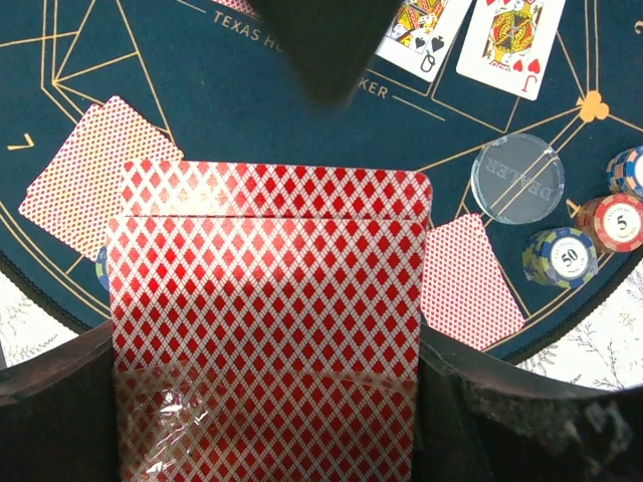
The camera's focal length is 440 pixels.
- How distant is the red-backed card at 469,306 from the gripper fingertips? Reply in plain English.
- The red-backed card at 469,306 lies roughly 21 centimeters from the fingertips.
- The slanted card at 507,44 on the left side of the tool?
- No
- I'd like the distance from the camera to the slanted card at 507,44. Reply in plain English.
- Relative to the camera, the slanted card at 507,44 sits at a depth of 31 centimeters.
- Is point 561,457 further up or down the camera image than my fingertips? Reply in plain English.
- In the camera image, point 561,457 appears further down.
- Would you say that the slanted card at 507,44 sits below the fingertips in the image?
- No.
